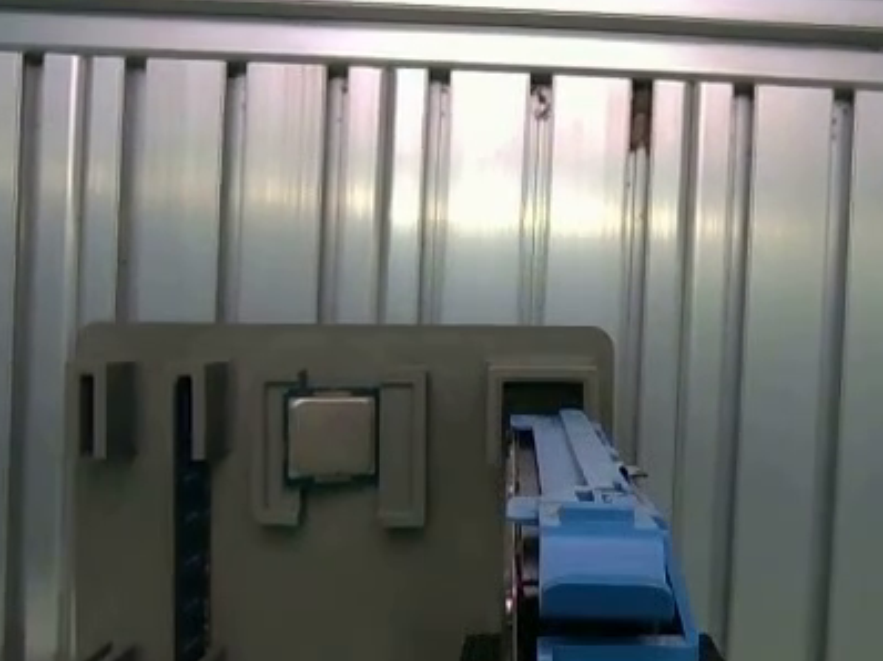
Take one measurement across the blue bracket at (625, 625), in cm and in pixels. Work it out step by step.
Actual size ≈ 2.1 cm
Opposite edges: (543, 632), (691, 620)
Apparent size = √((691 - 543)² + (632 - 620)²) = 148 px
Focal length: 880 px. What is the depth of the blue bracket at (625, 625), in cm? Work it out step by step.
Distance = focal length × actual size / apparent size = 880 × 2.1 / 148 = 12.5 cm
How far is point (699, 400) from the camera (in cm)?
34.9
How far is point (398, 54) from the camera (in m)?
0.35
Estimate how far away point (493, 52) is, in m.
0.35
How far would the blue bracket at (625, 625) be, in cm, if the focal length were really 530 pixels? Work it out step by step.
Distance = focal length × actual size / apparent size = 530 × 2.1 / 148 = 7.5 cm
